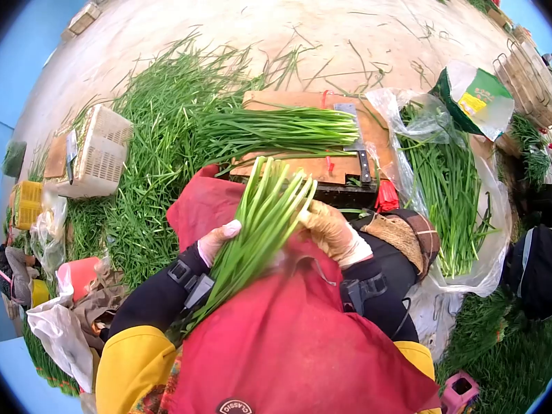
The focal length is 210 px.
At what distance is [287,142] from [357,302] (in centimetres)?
44.6

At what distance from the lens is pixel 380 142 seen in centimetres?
59.1

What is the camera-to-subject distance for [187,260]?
0.340m

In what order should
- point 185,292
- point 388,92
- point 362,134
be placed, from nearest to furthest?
point 185,292, point 388,92, point 362,134

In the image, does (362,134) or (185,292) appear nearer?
(185,292)

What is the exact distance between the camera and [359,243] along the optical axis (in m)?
0.336

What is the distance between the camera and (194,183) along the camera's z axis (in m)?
0.450

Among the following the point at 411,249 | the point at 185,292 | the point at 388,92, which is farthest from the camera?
the point at 388,92

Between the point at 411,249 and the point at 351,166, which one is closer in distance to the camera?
the point at 411,249

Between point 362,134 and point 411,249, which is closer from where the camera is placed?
point 411,249

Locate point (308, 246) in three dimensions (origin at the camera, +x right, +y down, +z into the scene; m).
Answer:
(0.076, 0.093, 0.485)

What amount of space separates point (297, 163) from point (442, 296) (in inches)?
40.22

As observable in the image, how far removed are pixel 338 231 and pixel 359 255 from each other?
0.194 ft

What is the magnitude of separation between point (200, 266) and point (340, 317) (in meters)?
0.242

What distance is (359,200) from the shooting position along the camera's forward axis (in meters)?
0.792

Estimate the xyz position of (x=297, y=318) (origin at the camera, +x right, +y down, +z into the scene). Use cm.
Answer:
(2.7, 13.9, 23.9)

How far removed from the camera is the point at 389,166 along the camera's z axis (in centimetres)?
55.9

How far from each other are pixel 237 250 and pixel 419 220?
1.332 feet

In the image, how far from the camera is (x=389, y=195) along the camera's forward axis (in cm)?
55.0

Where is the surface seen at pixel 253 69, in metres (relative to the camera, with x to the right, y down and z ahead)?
(-0.121, -0.730, 0.956)

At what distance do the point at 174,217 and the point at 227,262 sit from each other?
23.9 centimetres

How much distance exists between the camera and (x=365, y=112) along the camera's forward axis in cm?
59.2

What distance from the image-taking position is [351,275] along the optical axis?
35.2 centimetres
